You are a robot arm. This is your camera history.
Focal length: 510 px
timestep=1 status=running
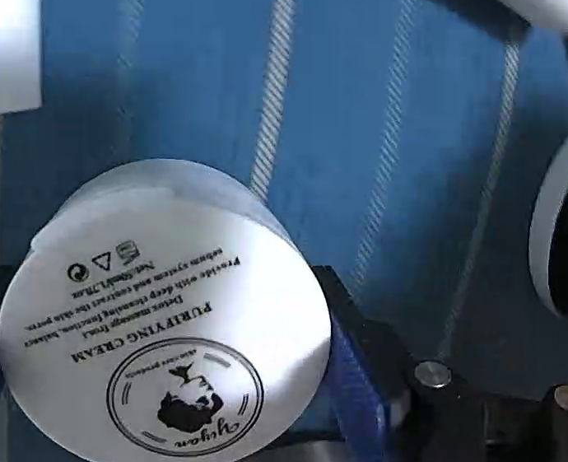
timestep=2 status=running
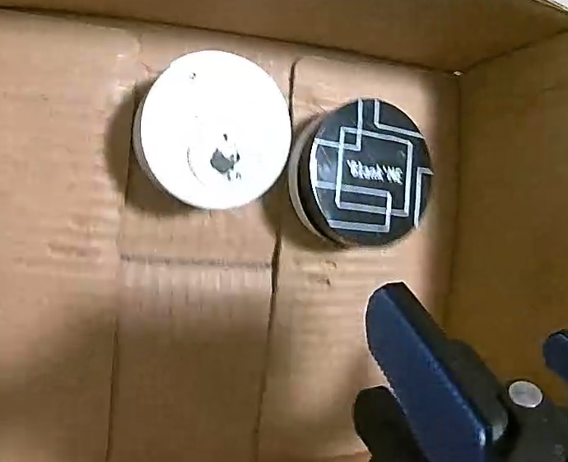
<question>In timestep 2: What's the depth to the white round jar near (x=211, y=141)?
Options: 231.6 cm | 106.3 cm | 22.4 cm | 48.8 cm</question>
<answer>22.4 cm</answer>
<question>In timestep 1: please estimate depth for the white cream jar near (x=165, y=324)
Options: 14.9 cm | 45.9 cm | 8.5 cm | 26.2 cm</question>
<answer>8.5 cm</answer>
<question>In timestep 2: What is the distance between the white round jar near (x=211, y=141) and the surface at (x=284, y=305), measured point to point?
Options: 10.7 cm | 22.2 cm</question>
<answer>10.7 cm</answer>
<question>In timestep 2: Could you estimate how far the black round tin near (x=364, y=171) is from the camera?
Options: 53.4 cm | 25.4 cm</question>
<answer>25.4 cm</answer>
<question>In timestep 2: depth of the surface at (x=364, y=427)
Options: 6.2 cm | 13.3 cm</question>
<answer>13.3 cm</answer>
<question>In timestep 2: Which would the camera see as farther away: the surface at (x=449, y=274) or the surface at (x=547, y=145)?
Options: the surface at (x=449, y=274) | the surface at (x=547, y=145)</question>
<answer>the surface at (x=449, y=274)</answer>
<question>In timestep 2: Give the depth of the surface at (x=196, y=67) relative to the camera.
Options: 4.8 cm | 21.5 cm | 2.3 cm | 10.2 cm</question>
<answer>21.5 cm</answer>
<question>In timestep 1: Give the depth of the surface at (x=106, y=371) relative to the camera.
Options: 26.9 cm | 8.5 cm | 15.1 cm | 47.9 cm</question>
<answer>8.5 cm</answer>
